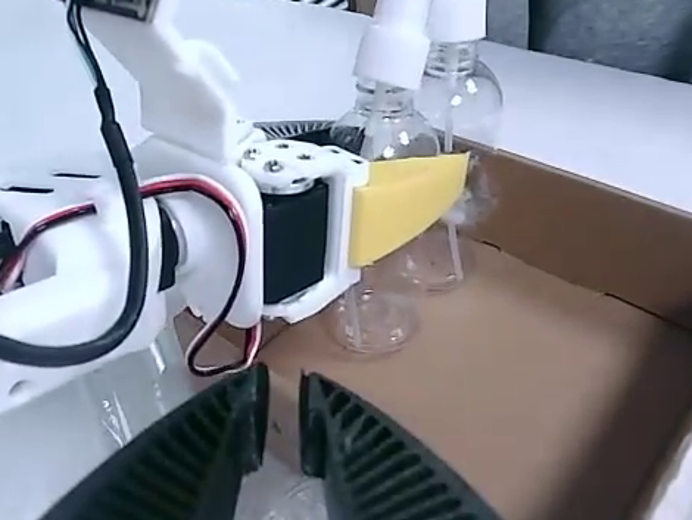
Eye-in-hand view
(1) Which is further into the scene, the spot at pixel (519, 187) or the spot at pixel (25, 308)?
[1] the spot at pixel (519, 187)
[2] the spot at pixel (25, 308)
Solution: [1]
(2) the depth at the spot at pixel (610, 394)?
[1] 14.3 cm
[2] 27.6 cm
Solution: [2]
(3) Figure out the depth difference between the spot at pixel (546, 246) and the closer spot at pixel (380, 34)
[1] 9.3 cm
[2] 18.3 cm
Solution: [1]
